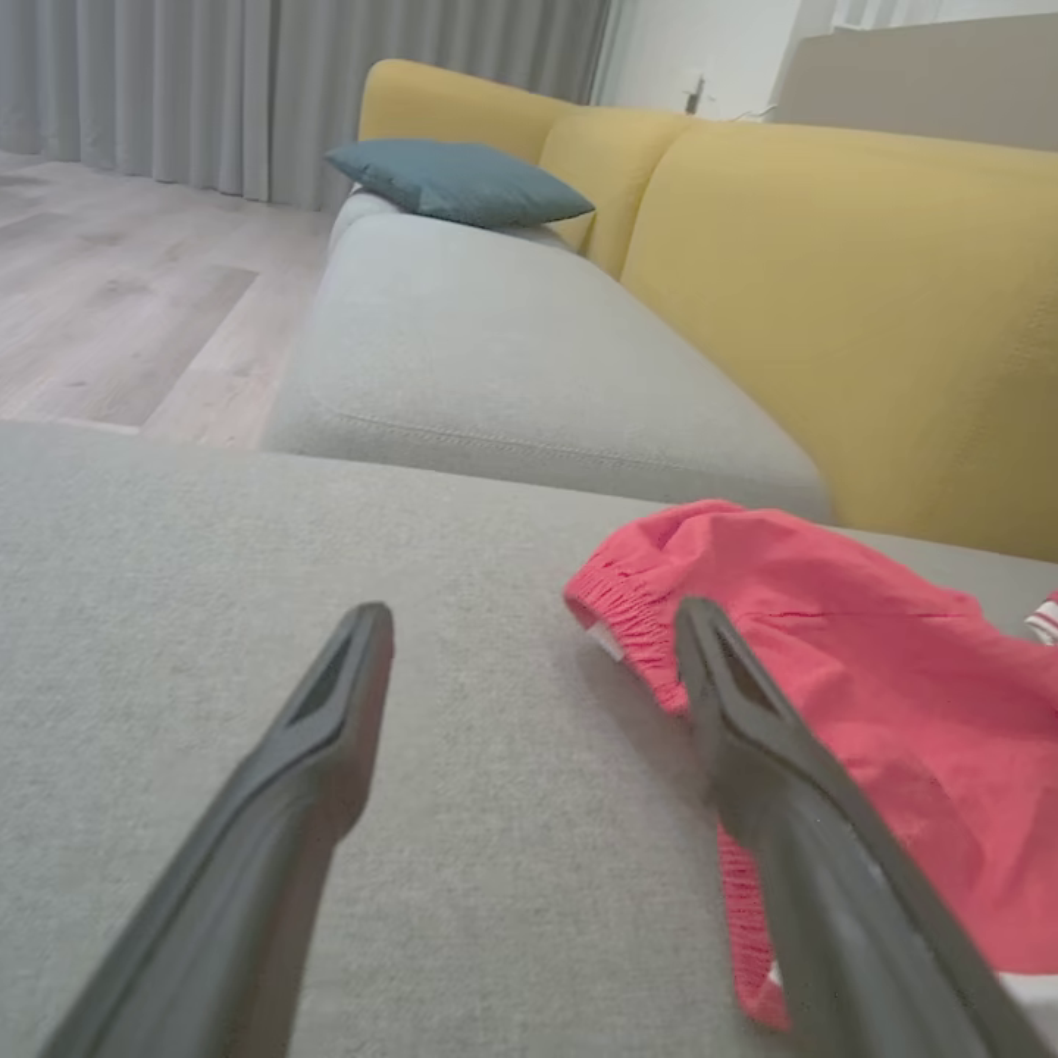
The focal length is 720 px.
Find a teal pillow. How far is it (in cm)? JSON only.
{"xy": [453, 181], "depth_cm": 157.9}
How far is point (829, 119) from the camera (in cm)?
147.8
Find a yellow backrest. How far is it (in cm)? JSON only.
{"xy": [989, 310], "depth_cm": 63.5}
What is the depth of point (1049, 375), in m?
0.620
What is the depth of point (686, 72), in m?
2.228
